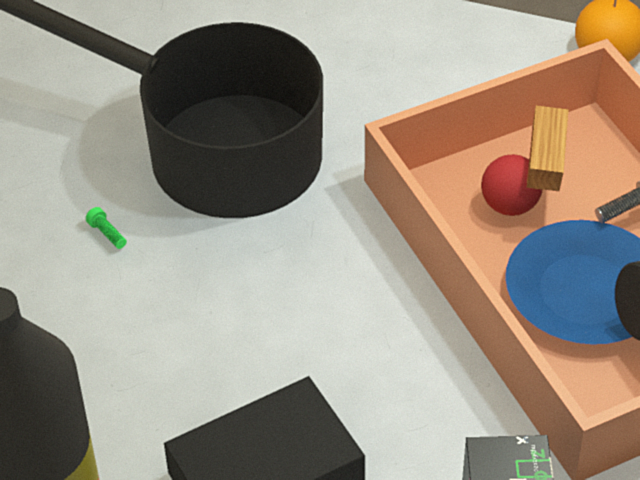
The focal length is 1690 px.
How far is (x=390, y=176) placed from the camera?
1529mm

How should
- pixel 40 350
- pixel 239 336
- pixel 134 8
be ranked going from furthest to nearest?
1. pixel 134 8
2. pixel 239 336
3. pixel 40 350

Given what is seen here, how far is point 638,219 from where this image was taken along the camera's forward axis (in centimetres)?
156.0

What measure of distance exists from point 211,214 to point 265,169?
78 millimetres

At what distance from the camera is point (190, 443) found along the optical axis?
1.351 metres

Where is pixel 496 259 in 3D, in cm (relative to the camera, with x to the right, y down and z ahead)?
(16.0, 1.8, 153.0)

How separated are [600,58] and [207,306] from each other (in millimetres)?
452

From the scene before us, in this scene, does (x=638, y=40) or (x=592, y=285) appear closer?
(x=592, y=285)

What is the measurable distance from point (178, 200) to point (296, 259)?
0.131 m

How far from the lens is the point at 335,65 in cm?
170.9

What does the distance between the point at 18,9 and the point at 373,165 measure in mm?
368

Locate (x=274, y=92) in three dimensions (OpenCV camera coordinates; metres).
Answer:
(-0.045, -0.145, 1.662)

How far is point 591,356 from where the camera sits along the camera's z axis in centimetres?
145.6

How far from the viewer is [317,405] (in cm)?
137.4

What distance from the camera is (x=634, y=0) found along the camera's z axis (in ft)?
10.366

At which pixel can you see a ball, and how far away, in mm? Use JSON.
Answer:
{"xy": [509, 186], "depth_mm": 1525}

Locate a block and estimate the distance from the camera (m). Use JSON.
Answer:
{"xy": [547, 148], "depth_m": 1.512}

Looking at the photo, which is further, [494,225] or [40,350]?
[494,225]

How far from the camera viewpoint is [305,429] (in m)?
1.359
